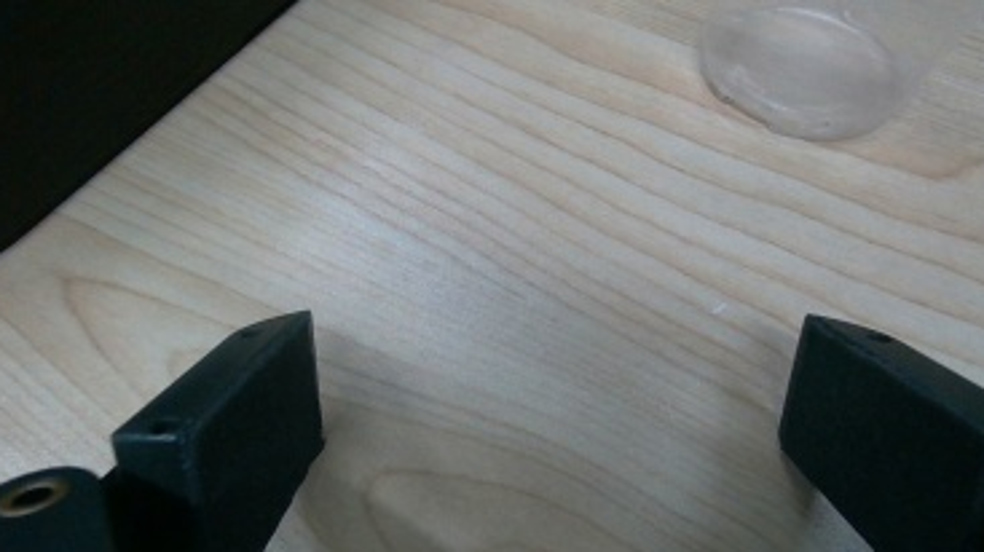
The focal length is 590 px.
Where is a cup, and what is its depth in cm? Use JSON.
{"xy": [819, 62], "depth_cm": 14.3}
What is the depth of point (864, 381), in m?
0.07
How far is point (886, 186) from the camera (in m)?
0.12
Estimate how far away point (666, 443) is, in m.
0.10
